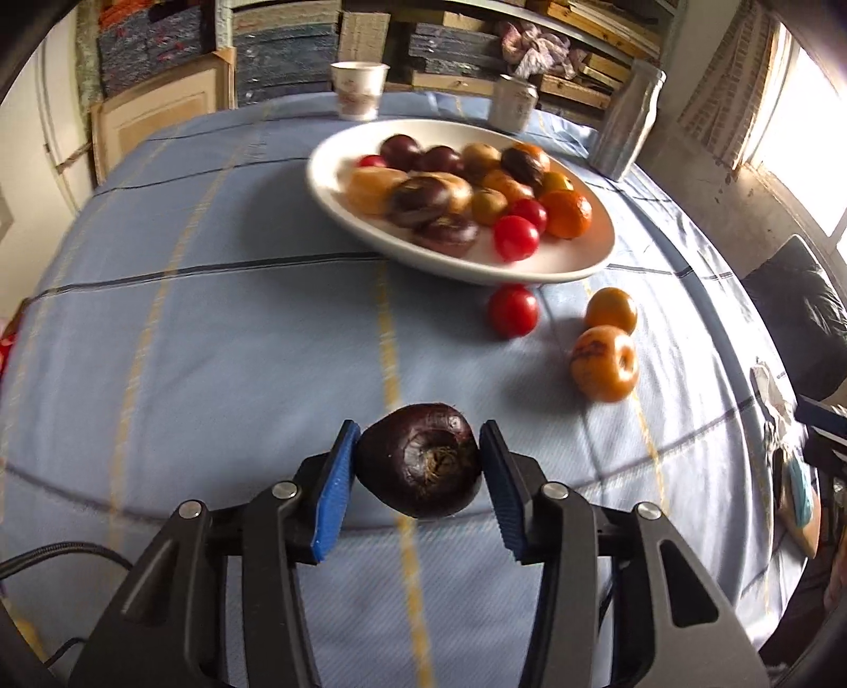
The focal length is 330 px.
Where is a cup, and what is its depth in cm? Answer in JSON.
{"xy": [359, 89], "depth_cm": 31.8}
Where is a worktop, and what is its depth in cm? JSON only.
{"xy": [212, 318], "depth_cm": 16.8}
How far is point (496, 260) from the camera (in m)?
0.209
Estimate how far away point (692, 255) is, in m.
0.315
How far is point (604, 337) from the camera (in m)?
0.155
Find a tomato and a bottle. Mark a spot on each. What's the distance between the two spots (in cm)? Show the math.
Tomato: at (512, 311), depth ≈ 17.1 cm
Bottle: at (626, 123), depth ≈ 31.1 cm
Offset across the image ≈ 39.1 cm
Depth offset = 31.1 - 17.1 = 14.0 cm
Distance = sqrt(offset across the image^2 + depth offset^2) = sqrt(39.1^2 + 14.0^2) = 41.5 cm
